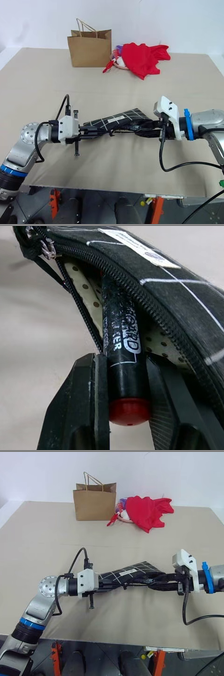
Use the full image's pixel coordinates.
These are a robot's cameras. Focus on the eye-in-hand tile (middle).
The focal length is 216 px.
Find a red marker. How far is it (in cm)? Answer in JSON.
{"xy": [122, 353], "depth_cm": 8.8}
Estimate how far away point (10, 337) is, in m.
0.207
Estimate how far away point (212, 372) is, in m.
0.068
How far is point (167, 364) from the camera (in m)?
0.079
